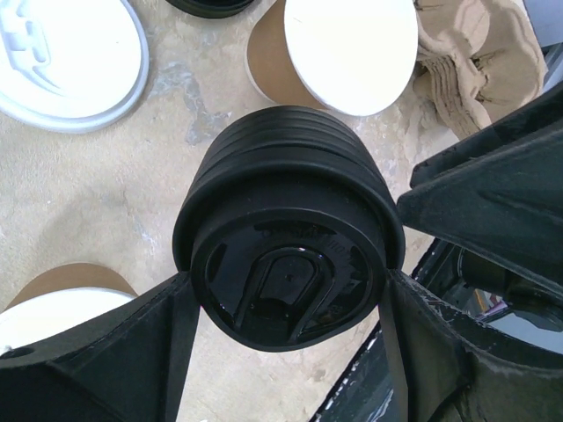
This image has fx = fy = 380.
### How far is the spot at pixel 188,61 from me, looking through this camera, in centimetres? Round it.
approximately 25 centimetres

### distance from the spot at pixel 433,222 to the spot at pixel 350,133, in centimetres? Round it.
approximately 5 centimetres

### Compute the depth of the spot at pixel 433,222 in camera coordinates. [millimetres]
approximately 151 millimetres

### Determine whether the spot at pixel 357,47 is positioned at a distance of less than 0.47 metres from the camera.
yes

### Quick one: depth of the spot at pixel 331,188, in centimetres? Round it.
approximately 12 centimetres

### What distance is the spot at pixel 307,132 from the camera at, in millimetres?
approximately 134 millimetres

